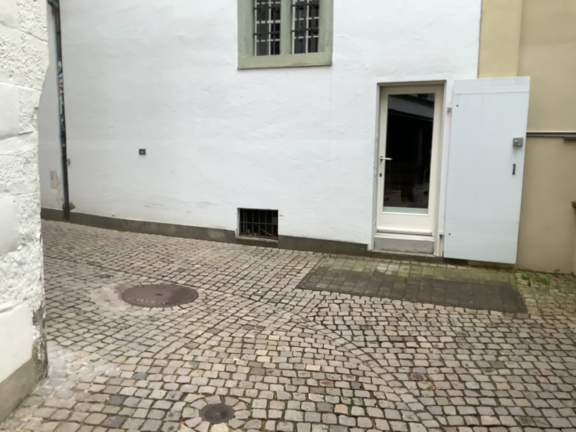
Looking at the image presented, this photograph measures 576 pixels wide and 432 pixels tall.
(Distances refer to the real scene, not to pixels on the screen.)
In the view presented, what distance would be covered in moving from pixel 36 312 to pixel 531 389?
3.11m

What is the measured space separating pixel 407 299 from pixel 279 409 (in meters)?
2.42

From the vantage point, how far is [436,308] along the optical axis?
14.7ft

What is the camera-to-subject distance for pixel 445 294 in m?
4.91

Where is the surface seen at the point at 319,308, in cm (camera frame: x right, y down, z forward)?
(34, 87, 451)

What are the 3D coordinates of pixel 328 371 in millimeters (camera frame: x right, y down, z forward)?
(308, 1055, 3234)

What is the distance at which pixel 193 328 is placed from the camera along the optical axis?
3.86m

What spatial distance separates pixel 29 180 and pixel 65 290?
2.11 meters

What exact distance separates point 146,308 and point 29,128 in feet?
6.73

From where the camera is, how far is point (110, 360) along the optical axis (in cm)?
319

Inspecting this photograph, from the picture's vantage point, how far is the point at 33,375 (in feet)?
9.23

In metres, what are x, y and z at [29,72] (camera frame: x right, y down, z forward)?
(-1.41, -0.80, 2.63)

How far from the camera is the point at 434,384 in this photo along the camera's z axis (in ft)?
10.1

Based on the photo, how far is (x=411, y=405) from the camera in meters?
2.83

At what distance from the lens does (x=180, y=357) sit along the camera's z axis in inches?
131

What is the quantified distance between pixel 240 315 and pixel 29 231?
2.02 metres

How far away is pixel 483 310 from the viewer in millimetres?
4414
